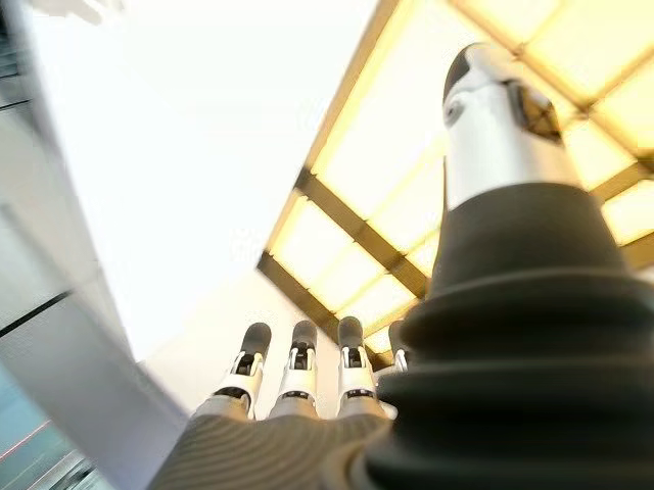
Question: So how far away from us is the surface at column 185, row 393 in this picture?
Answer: The surface at column 185, row 393 sits about 955 millimetres away.

